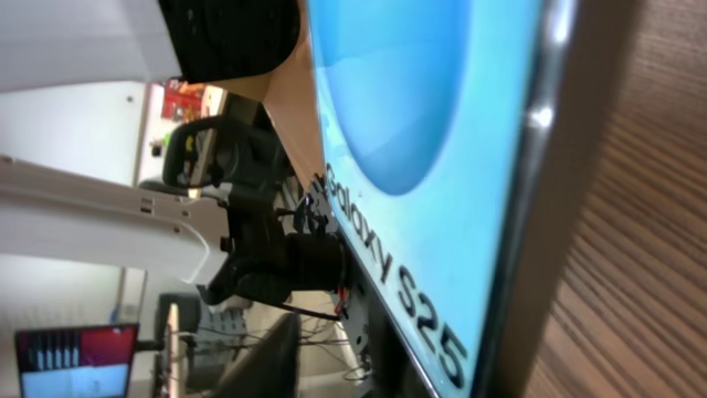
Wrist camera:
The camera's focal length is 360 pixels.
Relative to the camera, the point at 83,326 sits at a depth of 119.6cm.
Relative to the camera, the point at 681,208 sits at a depth of 17.9cm.
Relative to the camera, the point at 368,177 sits at a depth of 6.6cm.
